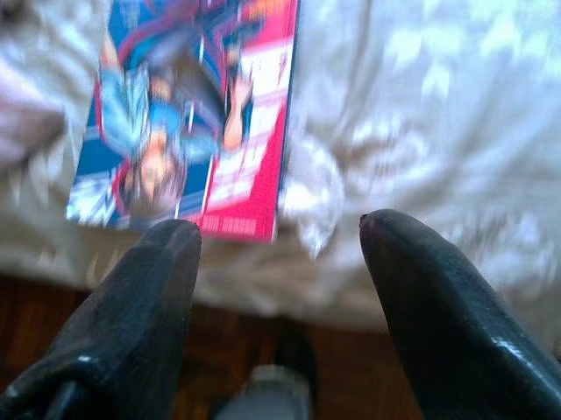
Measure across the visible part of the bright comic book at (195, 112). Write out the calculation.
Real span ~ 15.7 cm
Endpoints: (92, 102), (286, 122)
Span in pixels = sqrt((286 - 92)**2 + (122 - 102)**2) = 195 px
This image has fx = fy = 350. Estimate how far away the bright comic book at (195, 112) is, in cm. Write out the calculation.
Distance = focal length * real span / span in pixels = 350 * 15.7 / 195 = 28.2 cm
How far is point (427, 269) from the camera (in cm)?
6.8
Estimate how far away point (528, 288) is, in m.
0.285
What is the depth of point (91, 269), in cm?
32.6
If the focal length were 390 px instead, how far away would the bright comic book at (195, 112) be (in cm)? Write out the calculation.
Distance = focal length * real span / span in pixels = 390 * 15.7 / 195 = 31.4 cm
